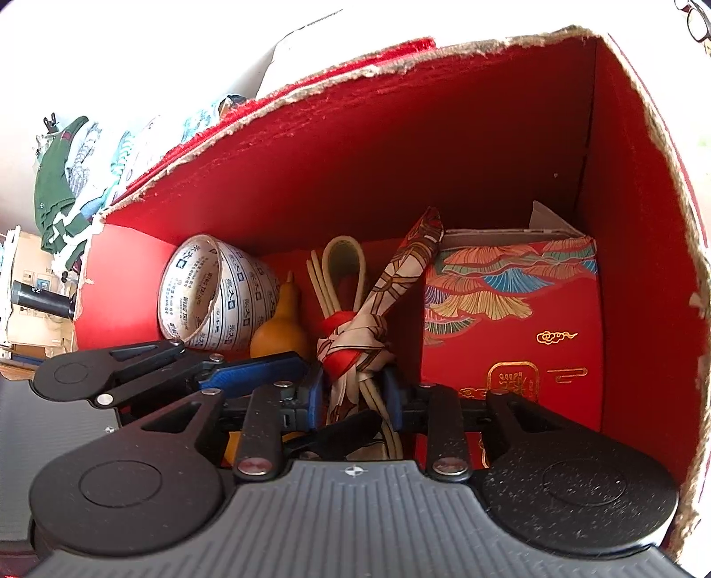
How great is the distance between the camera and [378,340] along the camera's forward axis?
13.1 centimetres

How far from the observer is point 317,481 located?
52 millimetres

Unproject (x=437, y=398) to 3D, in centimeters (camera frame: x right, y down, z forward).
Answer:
(2.3, 3.1, 8.7)

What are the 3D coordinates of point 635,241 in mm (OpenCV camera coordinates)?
(77, -13, 66)

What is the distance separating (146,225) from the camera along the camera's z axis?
20.3 cm

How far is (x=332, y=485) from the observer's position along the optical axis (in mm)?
51

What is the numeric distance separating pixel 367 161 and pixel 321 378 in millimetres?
87

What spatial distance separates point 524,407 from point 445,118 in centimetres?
9.3

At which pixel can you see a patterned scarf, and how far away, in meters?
(356, 343), 0.128 meters

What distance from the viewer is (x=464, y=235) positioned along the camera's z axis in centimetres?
14.4

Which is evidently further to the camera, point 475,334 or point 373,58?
point 475,334

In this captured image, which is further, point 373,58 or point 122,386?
point 122,386

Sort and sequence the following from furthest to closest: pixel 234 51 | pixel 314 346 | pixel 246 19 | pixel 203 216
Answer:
pixel 234 51
pixel 246 19
pixel 314 346
pixel 203 216

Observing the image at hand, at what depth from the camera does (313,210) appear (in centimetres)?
17.7

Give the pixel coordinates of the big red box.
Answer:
(356, 147)

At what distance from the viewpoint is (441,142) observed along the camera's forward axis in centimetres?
11.1

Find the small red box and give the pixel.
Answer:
(511,320)

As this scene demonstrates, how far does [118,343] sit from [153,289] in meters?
0.052

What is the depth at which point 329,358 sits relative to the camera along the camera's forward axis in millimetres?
129

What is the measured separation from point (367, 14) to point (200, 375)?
408 mm
